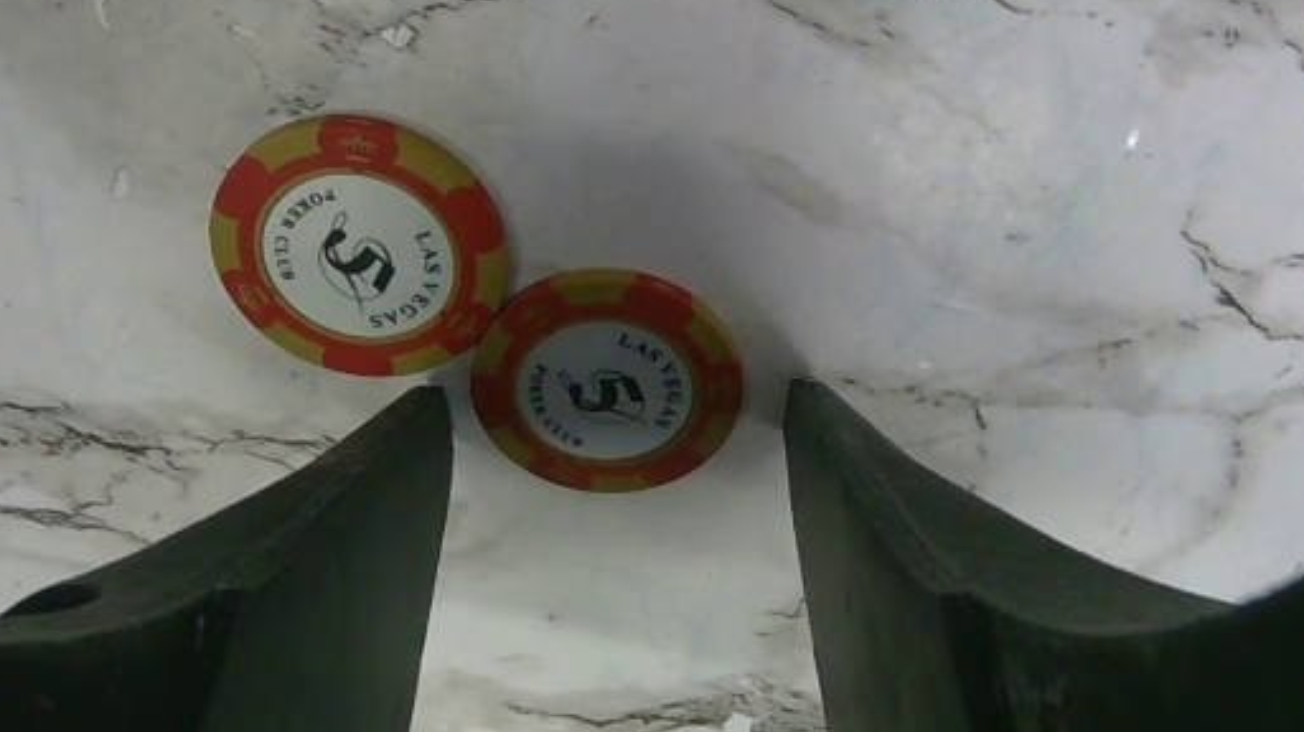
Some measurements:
1. Measure the width of the red-and-yellow poker chip seen at (359, 247) from the image.
4.0 centimeters
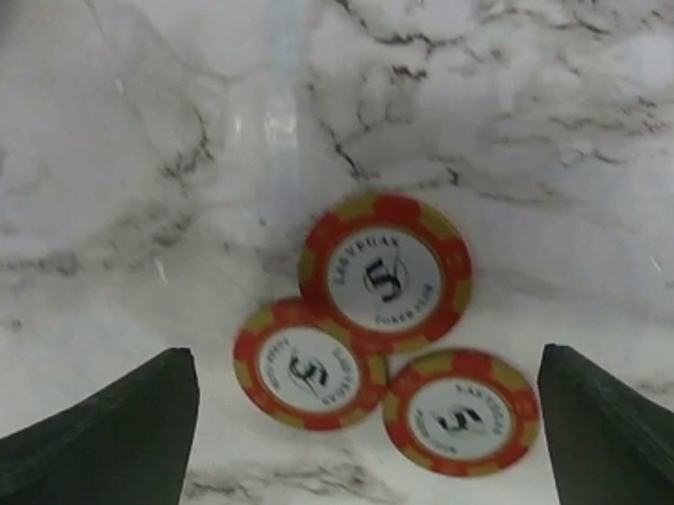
2. Measure the width of the red-ringed chip seen at (300, 369) from the image.
3.8 centimeters
